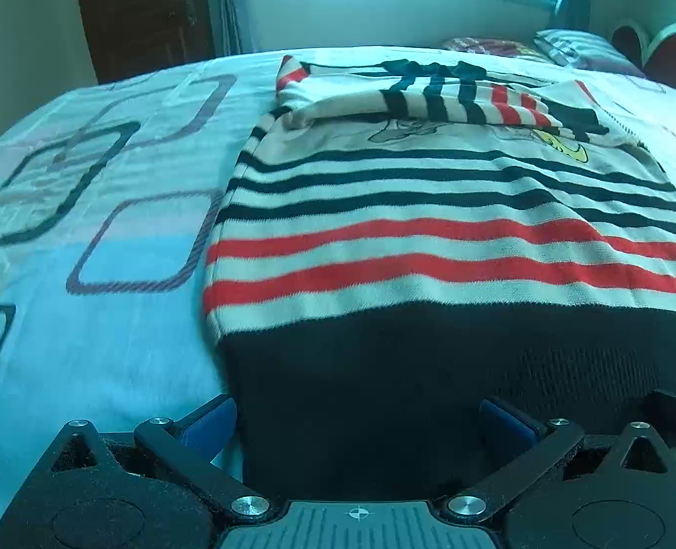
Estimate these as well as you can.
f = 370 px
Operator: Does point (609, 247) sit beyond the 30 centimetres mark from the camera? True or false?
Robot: false
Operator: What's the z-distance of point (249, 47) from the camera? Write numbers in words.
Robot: one hundred sixty-five centimetres
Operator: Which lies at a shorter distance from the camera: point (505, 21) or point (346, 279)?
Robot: point (346, 279)
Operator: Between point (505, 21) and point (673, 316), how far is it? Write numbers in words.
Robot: two hundred twenty centimetres
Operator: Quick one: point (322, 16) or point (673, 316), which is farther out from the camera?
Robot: point (322, 16)
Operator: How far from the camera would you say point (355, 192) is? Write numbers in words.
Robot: twenty-five centimetres
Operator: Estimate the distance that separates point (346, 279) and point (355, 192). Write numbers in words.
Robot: eight centimetres
